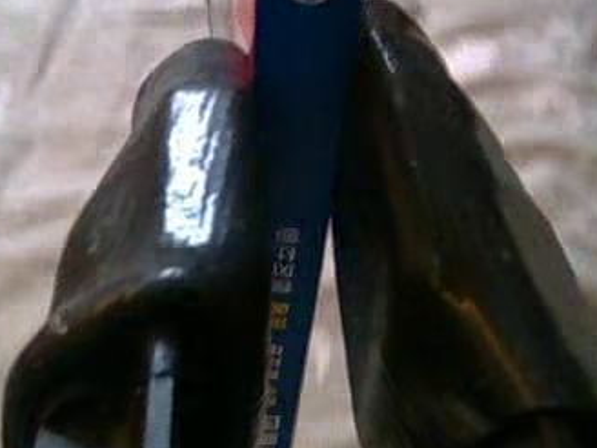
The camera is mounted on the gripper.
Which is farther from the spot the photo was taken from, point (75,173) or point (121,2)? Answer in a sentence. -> Comparing how far point (75,173) and point (121,2) are from the camera, the farther is point (121,2).
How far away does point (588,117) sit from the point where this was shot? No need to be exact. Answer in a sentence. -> From where the picture was taken, point (588,117) is about 368 mm away.
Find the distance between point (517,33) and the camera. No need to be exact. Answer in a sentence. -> In camera coordinates, point (517,33) has a depth of 405 mm.
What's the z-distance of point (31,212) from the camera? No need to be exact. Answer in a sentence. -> The image puts point (31,212) at a depth of 362 mm.
